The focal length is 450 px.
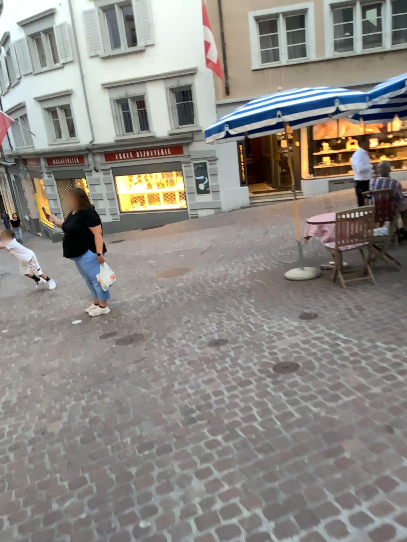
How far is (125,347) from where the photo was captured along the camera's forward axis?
448 centimetres

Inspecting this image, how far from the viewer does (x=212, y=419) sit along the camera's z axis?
9.28 ft

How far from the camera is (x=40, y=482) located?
8.21ft

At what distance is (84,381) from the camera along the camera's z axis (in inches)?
150

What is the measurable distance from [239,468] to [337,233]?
10.6ft

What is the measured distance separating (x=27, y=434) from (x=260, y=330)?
7.16 feet

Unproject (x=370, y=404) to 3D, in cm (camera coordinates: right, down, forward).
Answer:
(100, 83, 267)

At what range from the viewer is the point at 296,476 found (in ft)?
7.09

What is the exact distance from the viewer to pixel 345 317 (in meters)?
4.18

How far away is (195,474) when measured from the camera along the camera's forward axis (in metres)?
2.32

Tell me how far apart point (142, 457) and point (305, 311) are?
2.50 meters

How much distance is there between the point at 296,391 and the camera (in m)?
2.98

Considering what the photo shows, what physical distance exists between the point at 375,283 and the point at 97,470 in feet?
11.9

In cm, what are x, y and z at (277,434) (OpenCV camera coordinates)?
(42, 95, 254)

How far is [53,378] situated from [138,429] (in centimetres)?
145

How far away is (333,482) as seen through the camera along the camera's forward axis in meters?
2.08

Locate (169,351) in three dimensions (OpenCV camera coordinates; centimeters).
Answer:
(-30, 80, 414)

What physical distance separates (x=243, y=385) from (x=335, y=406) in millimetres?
705
